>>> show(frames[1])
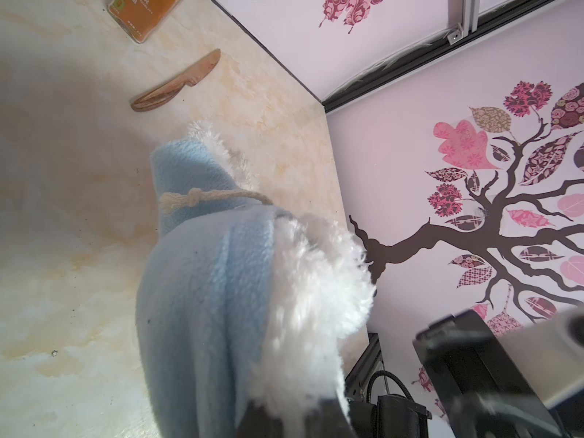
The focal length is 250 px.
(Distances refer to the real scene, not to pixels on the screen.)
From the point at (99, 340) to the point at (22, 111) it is 184 millimetres.
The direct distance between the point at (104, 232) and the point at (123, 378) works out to 121 millimetres.
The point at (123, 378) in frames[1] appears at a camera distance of 217 millimetres.
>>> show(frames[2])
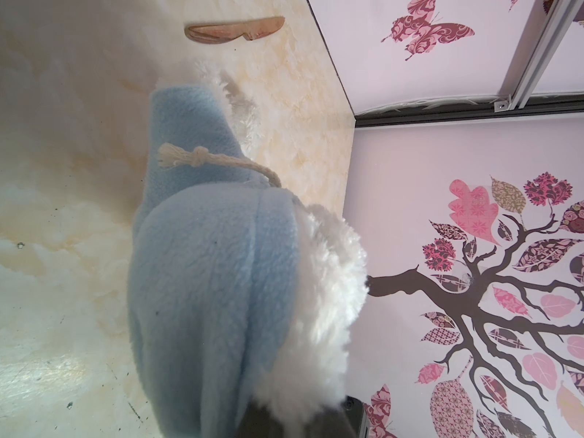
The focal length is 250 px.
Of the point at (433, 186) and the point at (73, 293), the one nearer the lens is the point at (73, 293).
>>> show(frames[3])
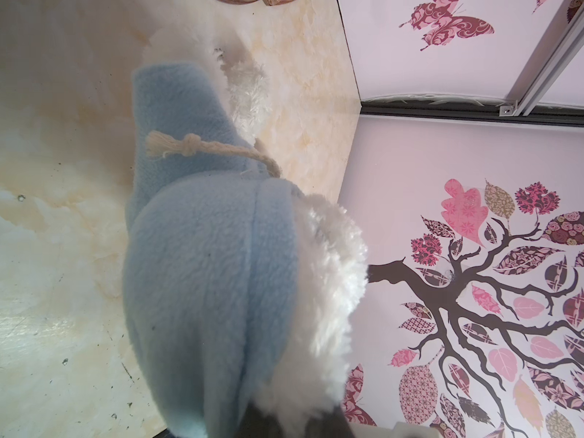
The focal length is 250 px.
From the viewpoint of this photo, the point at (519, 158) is 663 millimetres away.
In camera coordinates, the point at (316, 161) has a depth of 555 millimetres.
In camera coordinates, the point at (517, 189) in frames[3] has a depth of 655 millimetres.
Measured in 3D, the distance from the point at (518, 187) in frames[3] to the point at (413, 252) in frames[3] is 310 millimetres.
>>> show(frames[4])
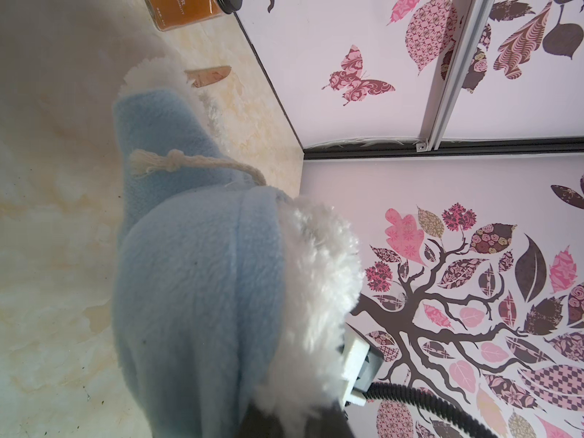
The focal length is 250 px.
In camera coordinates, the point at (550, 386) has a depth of 590 millimetres.
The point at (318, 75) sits 622 millimetres from the camera.
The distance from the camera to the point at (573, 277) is 623 millimetres.
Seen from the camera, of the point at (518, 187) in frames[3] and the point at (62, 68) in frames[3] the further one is the point at (518, 187) in frames[3].
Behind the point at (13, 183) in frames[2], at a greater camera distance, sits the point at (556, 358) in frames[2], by 401 millimetres.
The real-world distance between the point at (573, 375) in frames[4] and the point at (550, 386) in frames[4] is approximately 53 millimetres.
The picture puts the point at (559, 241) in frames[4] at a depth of 650 millimetres.
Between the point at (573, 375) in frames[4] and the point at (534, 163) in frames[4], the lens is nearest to the point at (573, 375) in frames[4].
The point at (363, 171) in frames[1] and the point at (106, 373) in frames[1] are 763 millimetres apart.
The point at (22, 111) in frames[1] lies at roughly 190 millimetres from the camera.
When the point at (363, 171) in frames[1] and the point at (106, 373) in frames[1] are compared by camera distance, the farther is the point at (363, 171) in frames[1].
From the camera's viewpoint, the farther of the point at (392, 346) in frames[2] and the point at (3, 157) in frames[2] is the point at (392, 346) in frames[2].
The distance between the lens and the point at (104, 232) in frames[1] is 224 millimetres.
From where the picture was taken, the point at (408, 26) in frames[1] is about 641 millimetres away.
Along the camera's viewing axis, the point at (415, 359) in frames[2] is 673 millimetres out.
